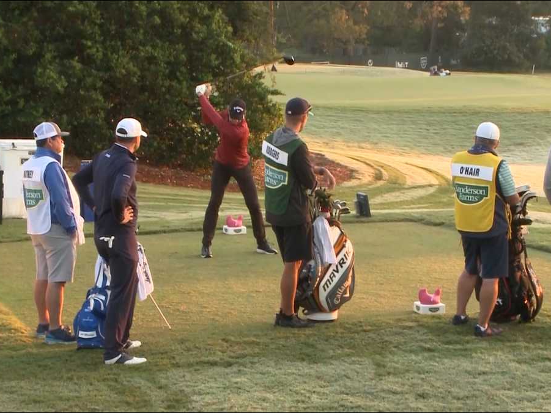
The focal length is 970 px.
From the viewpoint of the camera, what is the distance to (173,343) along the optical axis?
25.1 feet

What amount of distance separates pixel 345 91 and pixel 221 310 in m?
43.2

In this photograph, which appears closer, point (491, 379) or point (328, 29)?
point (491, 379)

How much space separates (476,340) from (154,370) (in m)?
2.65

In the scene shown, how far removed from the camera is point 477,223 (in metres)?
8.02

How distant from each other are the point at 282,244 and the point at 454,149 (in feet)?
95.9

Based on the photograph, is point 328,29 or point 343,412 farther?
point 328,29

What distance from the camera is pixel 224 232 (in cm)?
1326

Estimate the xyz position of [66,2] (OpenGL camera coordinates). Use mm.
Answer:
(-5118, 5008, -24079)

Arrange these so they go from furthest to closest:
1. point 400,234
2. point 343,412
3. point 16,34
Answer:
point 16,34, point 400,234, point 343,412

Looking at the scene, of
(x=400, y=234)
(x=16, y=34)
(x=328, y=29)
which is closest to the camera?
(x=400, y=234)

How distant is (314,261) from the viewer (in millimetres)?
8299

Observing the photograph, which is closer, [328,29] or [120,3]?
[120,3]

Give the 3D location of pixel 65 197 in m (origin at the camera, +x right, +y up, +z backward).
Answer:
(-1.66, 0.07, -7.75)

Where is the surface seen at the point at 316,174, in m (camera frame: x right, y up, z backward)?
(0.36, 0.28, -8.45)

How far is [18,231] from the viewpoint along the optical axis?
13227mm

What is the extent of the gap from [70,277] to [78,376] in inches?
50.7

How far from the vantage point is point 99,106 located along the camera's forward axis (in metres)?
24.6

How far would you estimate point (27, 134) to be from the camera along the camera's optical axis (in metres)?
24.3

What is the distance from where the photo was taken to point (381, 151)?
35.8 m

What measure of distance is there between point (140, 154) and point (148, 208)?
31.4ft

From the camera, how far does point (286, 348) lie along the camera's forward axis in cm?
751

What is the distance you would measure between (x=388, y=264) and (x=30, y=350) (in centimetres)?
481
